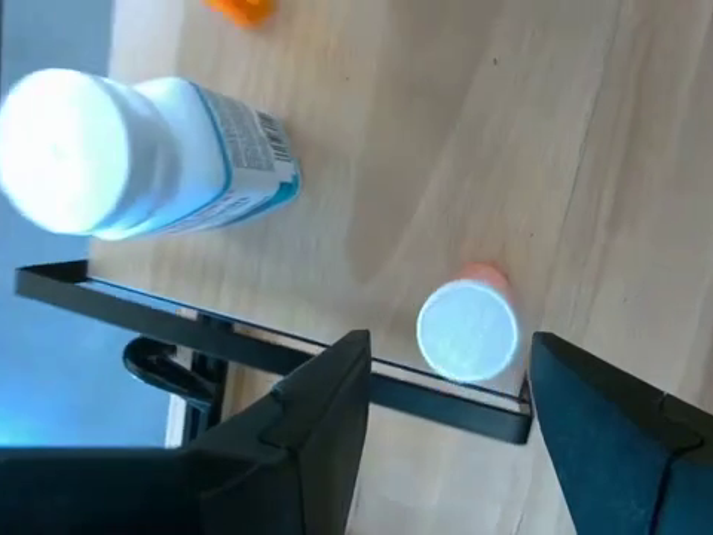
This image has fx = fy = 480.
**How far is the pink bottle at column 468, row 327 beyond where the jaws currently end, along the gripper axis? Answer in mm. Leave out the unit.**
29

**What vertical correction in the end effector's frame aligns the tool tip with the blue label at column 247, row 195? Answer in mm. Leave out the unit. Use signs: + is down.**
-26

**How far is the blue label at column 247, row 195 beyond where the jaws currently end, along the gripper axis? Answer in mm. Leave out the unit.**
54

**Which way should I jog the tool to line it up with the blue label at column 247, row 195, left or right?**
left

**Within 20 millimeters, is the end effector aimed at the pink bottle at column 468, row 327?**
yes

